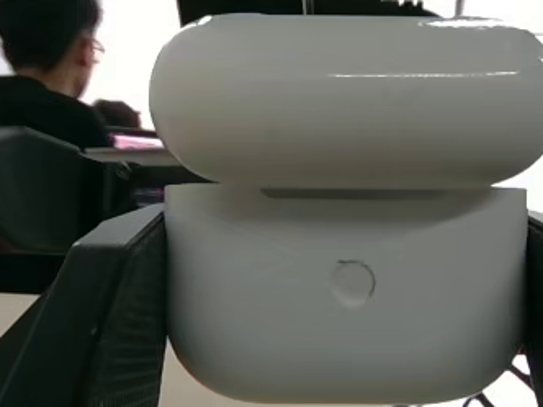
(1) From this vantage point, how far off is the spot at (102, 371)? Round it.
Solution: 7 centimeters
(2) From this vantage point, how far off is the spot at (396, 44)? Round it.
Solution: 8 centimeters
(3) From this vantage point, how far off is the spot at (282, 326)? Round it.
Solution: 9 centimeters
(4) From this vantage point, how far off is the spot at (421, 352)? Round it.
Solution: 9 centimeters
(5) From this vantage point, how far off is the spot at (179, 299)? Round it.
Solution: 9 centimeters
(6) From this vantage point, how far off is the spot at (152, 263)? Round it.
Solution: 9 centimeters
